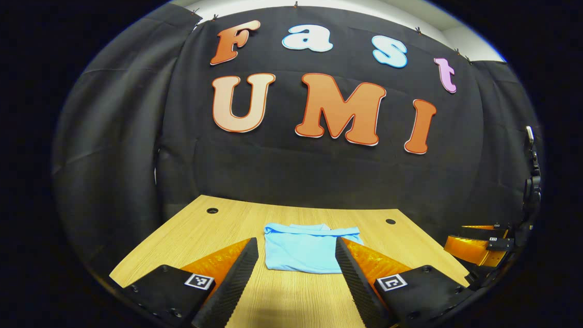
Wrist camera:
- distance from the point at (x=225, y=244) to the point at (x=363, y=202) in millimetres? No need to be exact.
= 687
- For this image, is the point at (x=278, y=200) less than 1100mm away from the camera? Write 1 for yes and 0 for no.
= 1
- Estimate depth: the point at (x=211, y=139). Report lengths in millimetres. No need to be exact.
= 722
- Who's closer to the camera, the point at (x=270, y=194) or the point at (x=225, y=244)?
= point at (x=225, y=244)
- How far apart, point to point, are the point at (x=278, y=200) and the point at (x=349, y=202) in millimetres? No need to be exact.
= 361
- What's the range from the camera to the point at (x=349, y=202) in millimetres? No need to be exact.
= 786
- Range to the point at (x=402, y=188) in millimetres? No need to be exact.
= 740
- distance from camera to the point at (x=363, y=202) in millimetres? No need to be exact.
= 783
